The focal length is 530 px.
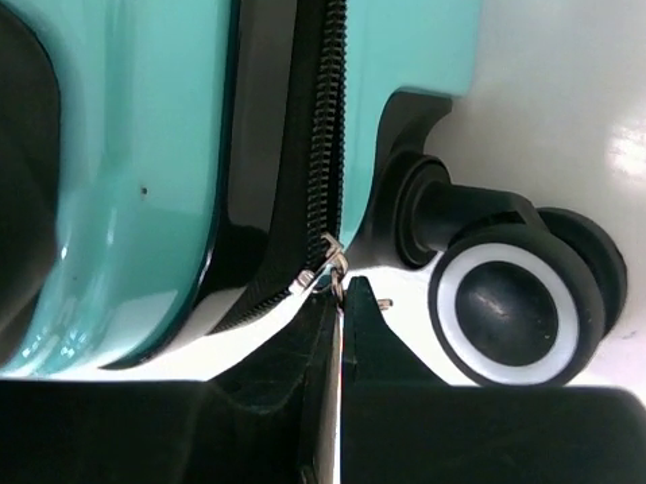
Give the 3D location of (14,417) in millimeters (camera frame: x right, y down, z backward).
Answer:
(-19, 11, -35)

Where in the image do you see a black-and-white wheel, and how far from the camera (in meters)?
(513, 310), 0.164 meters

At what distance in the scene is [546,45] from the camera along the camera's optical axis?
184 millimetres

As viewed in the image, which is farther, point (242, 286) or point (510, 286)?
point (510, 286)

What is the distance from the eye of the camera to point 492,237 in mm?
164

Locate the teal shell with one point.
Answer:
(127,61)

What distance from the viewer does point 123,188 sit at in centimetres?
10.3

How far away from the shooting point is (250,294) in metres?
0.136

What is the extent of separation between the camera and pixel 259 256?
13.4 centimetres

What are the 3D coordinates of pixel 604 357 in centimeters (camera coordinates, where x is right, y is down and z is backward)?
(10.3, 4.2, -18.6)

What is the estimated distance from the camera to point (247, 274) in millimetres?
133

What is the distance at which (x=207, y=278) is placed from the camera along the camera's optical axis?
12.5cm

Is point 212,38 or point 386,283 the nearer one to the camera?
point 212,38

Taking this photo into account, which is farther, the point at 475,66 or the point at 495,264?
the point at 475,66

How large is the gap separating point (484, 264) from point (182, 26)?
11.3cm

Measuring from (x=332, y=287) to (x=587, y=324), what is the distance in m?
0.081

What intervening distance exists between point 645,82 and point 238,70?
0.448 feet

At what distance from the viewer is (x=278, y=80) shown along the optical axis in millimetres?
122

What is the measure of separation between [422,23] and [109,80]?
107mm
